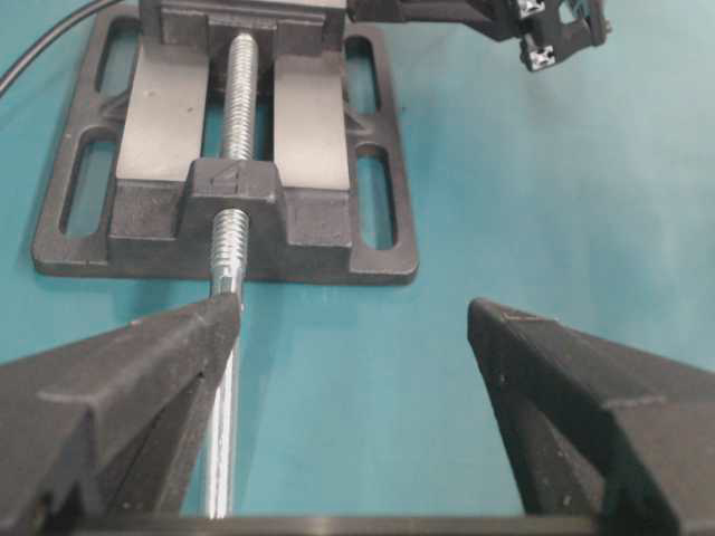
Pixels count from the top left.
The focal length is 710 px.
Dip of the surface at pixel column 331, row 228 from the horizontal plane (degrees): 5
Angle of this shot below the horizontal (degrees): 51
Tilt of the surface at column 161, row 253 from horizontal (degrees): 89
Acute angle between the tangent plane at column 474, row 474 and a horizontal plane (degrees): 0
